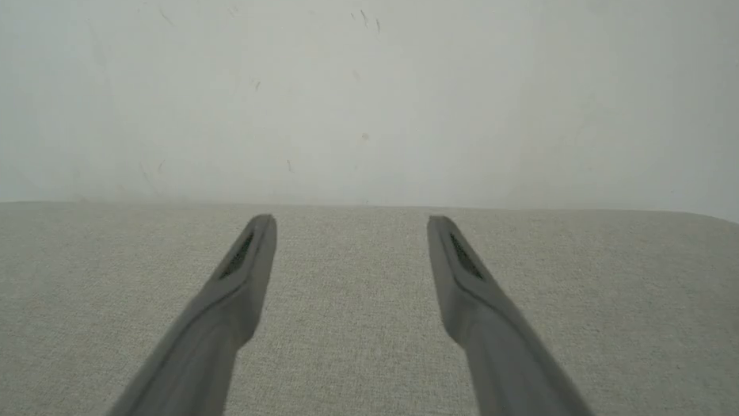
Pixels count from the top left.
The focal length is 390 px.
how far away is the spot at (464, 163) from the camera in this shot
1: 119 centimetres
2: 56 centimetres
2: 56 centimetres

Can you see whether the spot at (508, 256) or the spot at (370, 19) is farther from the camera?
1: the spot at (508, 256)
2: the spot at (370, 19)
2: the spot at (370, 19)

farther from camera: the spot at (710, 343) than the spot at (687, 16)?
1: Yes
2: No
2: No

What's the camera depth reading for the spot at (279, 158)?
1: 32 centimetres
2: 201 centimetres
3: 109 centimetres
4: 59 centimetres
4: 59 centimetres

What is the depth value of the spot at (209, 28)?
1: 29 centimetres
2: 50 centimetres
2: 50 centimetres

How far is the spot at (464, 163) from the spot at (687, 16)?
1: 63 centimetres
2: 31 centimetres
2: 31 centimetres

